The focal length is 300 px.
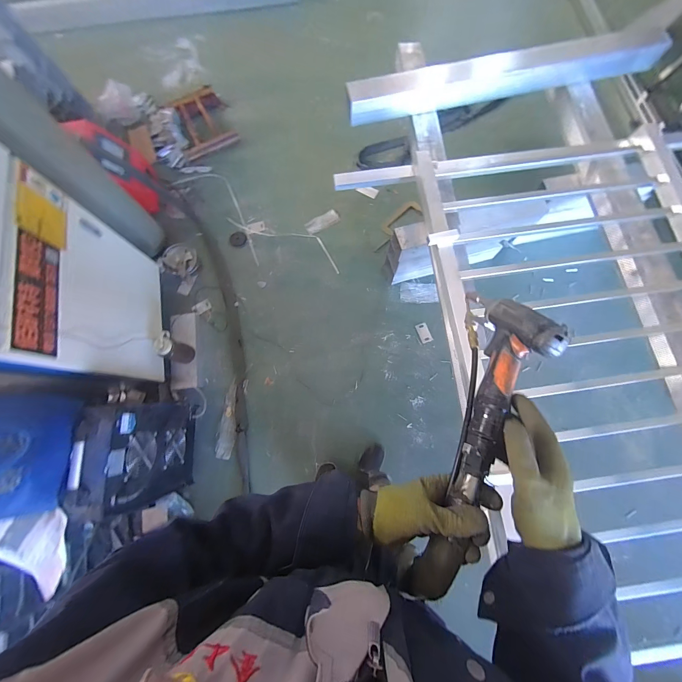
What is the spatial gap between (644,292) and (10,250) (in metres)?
1.83

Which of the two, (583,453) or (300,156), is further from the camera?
(300,156)

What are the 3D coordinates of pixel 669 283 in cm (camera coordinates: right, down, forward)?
(107.6, -18.8, 98.8)

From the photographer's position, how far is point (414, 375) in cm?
135.4

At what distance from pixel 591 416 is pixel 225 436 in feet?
5.08

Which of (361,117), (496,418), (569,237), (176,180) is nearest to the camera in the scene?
(496,418)

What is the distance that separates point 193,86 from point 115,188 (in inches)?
33.57

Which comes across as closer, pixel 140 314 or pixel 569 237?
pixel 140 314

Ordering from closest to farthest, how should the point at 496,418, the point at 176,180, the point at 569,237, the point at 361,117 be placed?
the point at 496,418 < the point at 361,117 < the point at 569,237 < the point at 176,180

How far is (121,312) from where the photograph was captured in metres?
1.03

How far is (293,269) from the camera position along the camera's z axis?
56.78 inches

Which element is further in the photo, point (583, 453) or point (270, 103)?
point (270, 103)

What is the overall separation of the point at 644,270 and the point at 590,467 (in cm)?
78.6

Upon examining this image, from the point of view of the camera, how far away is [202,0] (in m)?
1.56

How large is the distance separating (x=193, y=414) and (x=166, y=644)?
1.13 metres

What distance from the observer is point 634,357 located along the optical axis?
3.536 feet

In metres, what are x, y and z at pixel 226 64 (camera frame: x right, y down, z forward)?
(-0.617, -1.485, 1.620)

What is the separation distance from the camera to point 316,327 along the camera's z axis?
1.40 meters

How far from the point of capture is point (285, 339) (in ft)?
4.55

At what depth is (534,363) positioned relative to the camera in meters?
1.35

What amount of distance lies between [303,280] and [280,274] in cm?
11.8

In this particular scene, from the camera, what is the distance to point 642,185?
3.491 feet

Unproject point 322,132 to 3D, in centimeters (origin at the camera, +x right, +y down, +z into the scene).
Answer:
(-9.1, -103.7, 149.9)
